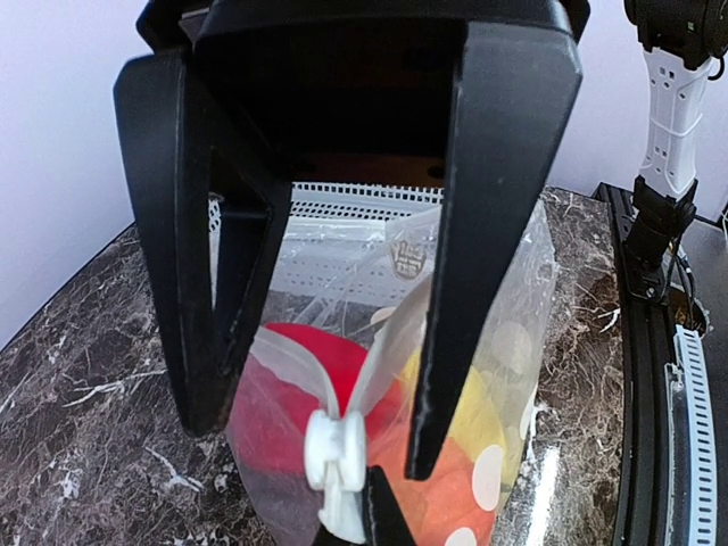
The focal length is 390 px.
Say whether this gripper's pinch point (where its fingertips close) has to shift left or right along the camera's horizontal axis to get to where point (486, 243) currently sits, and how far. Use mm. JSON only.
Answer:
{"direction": "right", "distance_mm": 17}

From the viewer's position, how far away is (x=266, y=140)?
0.100m

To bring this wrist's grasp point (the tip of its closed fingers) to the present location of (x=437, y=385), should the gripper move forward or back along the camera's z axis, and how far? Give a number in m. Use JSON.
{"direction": "back", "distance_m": 0.033}

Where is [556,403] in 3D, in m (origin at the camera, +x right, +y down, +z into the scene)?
(0.194, 0.123, 0.327)

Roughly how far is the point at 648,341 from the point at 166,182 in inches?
19.66

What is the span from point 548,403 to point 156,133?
1.236 feet

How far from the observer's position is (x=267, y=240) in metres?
0.105

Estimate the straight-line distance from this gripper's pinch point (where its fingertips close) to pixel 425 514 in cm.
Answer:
5.0

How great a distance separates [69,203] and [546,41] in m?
0.611

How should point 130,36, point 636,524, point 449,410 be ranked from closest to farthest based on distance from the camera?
point 449,410, point 636,524, point 130,36

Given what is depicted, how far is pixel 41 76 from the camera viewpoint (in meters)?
0.353

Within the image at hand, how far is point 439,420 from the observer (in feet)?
0.200

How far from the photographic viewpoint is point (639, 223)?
0.431 metres

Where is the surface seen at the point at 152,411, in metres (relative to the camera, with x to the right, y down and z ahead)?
(-0.195, 0.132, 0.328)

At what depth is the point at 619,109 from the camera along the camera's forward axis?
0.543 m

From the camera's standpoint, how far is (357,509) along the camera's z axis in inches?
2.76

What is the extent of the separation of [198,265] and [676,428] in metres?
0.445

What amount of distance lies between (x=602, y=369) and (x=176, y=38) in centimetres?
43.9

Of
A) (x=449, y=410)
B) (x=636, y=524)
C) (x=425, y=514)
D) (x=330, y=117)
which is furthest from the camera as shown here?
(x=636, y=524)

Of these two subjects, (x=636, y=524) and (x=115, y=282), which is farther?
(x=115, y=282)

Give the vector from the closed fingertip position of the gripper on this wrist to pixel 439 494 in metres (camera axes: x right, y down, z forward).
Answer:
(0.029, 0.028, 0.035)

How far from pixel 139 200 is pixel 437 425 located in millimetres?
67

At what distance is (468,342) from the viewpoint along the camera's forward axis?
0.058 meters

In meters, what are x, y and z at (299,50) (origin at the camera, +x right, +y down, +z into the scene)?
(-0.010, -0.042, 0.064)

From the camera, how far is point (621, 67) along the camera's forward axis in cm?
49.6

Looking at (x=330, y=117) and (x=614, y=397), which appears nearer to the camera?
(x=330, y=117)
